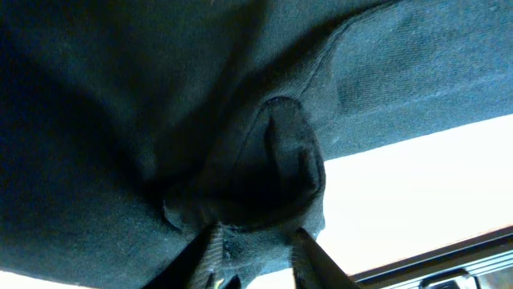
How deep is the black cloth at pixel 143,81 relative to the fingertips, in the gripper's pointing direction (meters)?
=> 0.022 meters
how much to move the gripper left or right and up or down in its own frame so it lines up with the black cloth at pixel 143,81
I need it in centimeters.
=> 4.0 centimeters to the left, then 5.2 centimeters up
